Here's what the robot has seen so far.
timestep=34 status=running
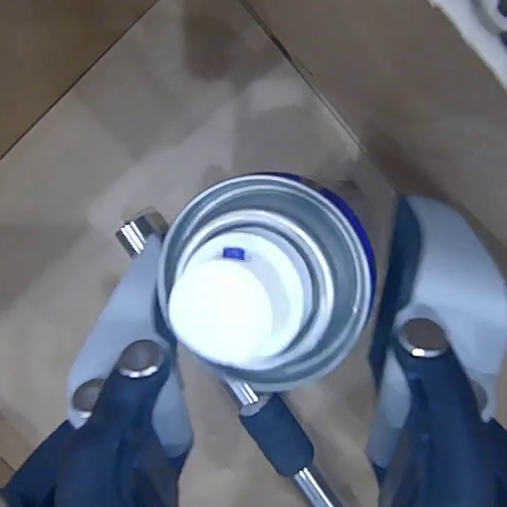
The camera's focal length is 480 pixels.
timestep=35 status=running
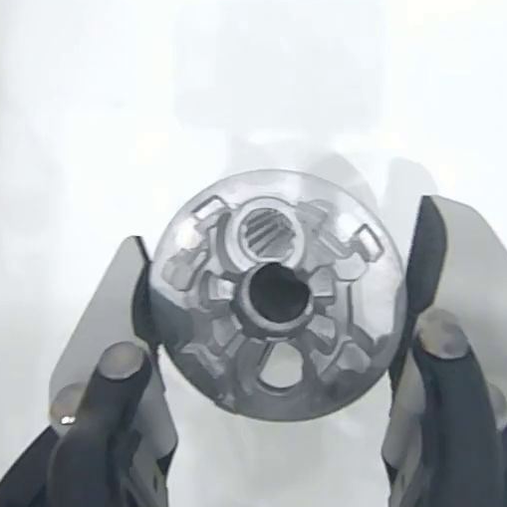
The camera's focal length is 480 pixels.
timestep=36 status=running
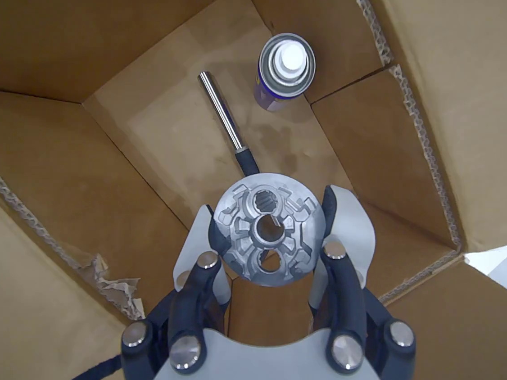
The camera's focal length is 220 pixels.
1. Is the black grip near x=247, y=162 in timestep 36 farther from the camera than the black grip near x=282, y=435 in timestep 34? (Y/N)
Y.
